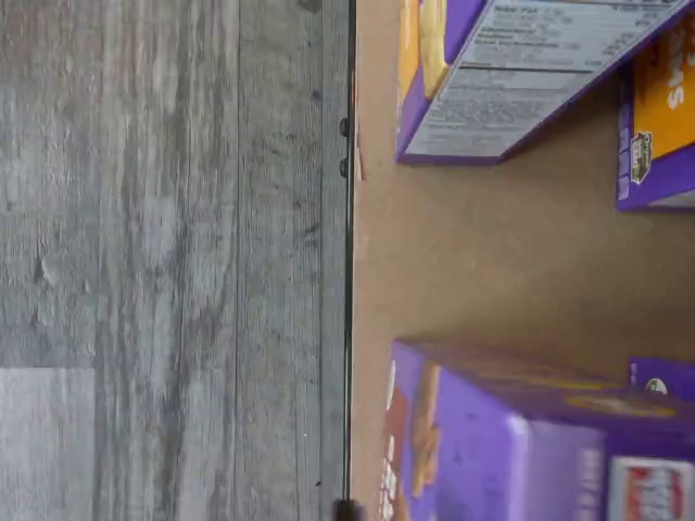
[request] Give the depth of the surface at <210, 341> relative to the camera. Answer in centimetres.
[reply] Estimated at 36.5 cm.
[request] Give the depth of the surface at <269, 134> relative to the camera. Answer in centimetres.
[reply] Estimated at 37.1 cm.
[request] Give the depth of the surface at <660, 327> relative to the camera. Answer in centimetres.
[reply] Estimated at 30.4 cm.
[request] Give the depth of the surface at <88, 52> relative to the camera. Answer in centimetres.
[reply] Estimated at 36.7 cm.
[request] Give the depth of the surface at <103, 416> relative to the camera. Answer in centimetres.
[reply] Estimated at 35.9 cm.
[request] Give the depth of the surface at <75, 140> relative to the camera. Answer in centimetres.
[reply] Estimated at 36.5 cm.
